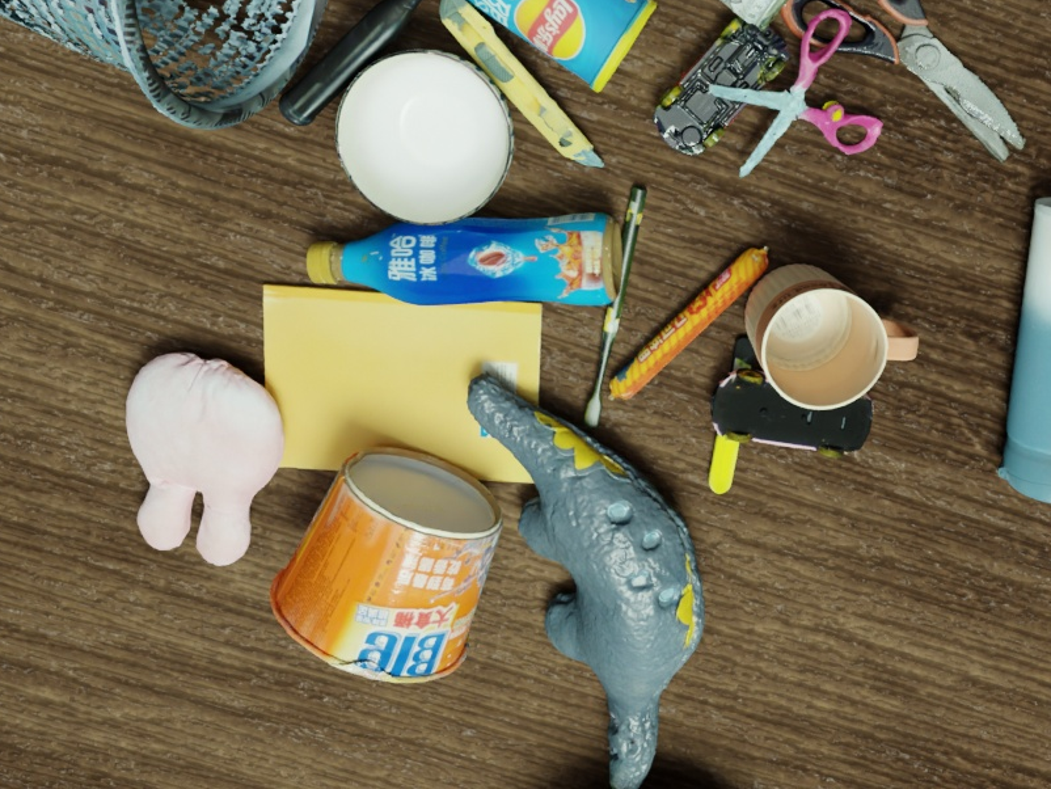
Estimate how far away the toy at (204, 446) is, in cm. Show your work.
Opposite edges: (211, 358), (211, 564)
True span parallel to the image plane ~ 15.3 cm
Span in the image = 564 - 358 = 206 px
Focal length ~ 1200 px
Depth = focal length * true span / span in the image = 1200 * 15.3 / 206 = 89.1 cm
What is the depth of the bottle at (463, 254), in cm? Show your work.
Opposite edges: (306, 258), (620, 258)
True span parallel to the image plane ~ 22.1 cm
Span in the image = 620 - 306 = 314 px
Depth = focal length * true span / span in the image = 1200 * 22.1 / 314 = 84.5 cm
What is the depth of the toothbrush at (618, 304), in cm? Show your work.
Opposite edges: (639, 184), (589, 428)
True span parallel to the image plane ~ 18.3 cm
Span in the image = sqrt((639 - 589)**2 + (428 - 184)**2) = 249 px
Depth = focal length * true span / span in the image = 1200 * 18.3 / 249 = 88.2 cm
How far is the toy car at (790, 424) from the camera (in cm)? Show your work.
Opposite edges: (713, 402), (870, 427)
True span parallel to the image plane ~ 11.8 cm
Span in the image = sqrt((870 - 713)**2 + (427 - 402)**2) = 159 px
Depth = focal length * true span / span in the image = 1200 * 11.8 / 159 = 89.1 cm
